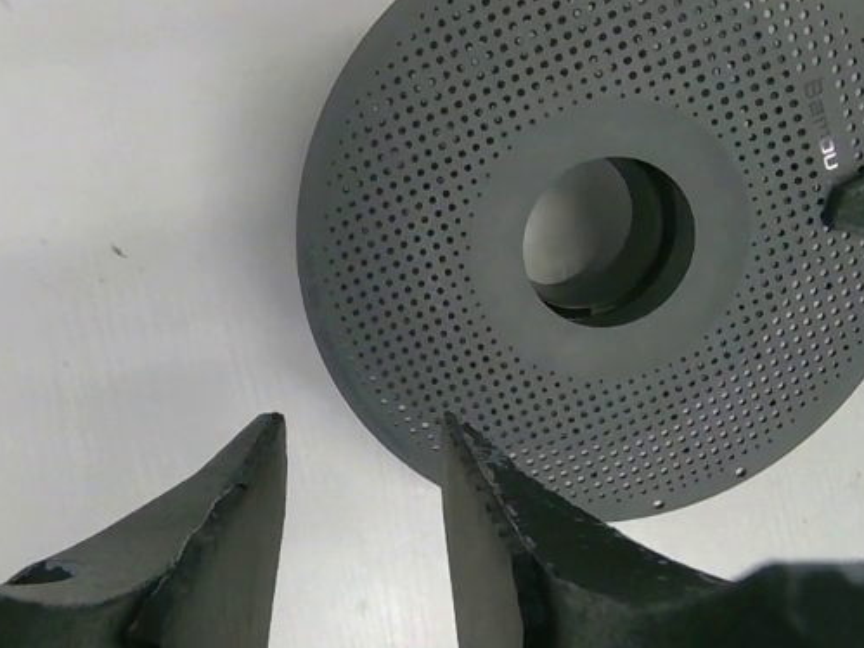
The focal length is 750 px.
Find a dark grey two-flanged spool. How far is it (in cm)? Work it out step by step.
Pixel: (665, 38)
Edge pixels: (298, 216), (821, 216)
Span in the image = 821 - 298 = 523 px
Physical span ≈ 16.4 cm
Distance from the camera = focal length * physical span / span in the image = 750 * 16.4 / 523 = 23.5 cm
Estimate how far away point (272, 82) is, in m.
0.31
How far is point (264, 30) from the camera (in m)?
0.31
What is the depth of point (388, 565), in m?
0.32
